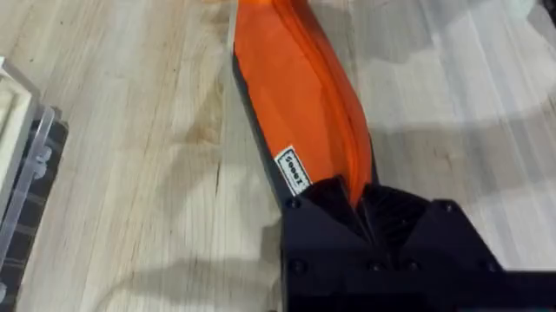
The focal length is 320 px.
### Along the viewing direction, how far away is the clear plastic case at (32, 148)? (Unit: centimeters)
24.6 centimeters

